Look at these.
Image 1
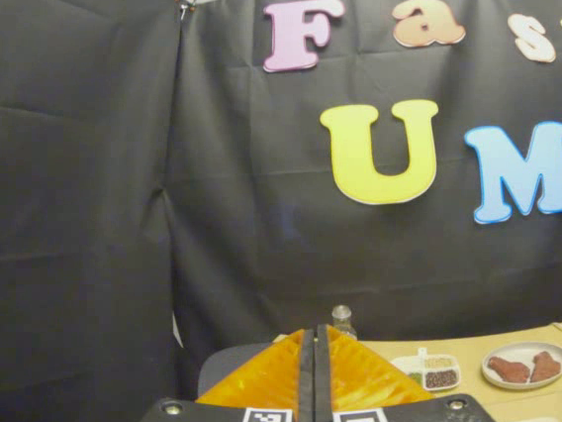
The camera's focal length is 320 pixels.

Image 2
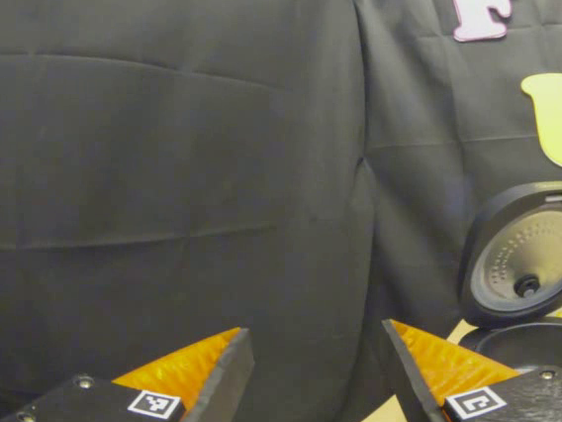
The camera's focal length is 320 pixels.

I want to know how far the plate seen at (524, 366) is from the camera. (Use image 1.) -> 46.7 cm.
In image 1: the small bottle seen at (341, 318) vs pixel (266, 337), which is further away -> Pixel (266, 337).
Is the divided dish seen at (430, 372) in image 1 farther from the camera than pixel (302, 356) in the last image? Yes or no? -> No.
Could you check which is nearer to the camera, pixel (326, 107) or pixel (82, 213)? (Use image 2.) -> Pixel (82, 213).
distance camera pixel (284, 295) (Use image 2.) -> 81.4 cm.
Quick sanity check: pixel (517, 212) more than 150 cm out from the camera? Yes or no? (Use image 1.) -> No.
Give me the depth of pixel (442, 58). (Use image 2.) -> 83.8 cm.
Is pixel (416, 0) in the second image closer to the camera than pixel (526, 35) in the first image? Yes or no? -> No.
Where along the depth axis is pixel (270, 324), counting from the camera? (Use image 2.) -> 78.3 cm.
